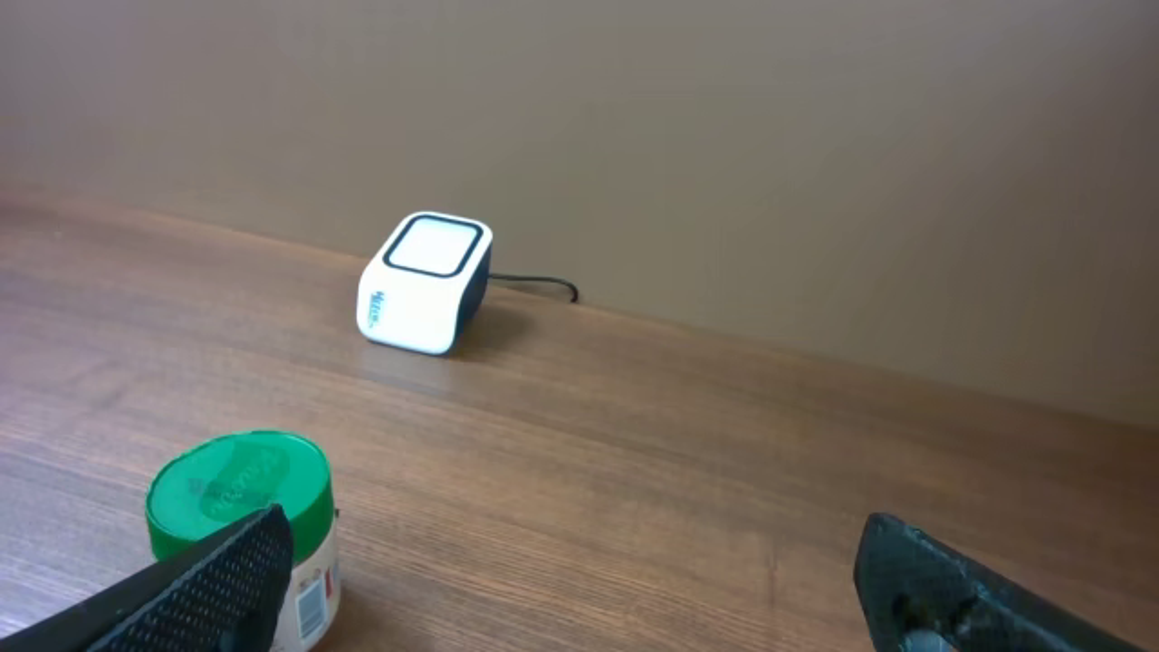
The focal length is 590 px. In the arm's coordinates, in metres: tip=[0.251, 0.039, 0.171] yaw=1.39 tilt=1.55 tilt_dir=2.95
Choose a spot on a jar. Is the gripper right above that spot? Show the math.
Jar: pixel (250, 469)
Going straight down, the gripper lands: below the image
Offset right in the image ≈ -0.118 m
Offset up in the image ≈ 0.117 m
Image right, in the arm's axes = (cos(yaw), sin(yaw)) = (cos(1.39), sin(1.39)) = (0.180, 0.984)
Image up, in the arm's axes = (-sin(yaw), cos(yaw)) = (-0.984, 0.180)
Move = offset right * image right + offset up * image up = -0.118 * (0.180, 0.984) + 0.117 * (-0.984, 0.180) = (-0.136, -0.095) m
Target = tip + move = (0.251, 0.039) + (-0.136, -0.095) = (0.115, -0.056) m
Length of the move = sqrt((-0.136)^2 + (-0.095)^2) = 0.166 m
Lined up (within 0.02 m)? 0.166 >= 0.02, so no
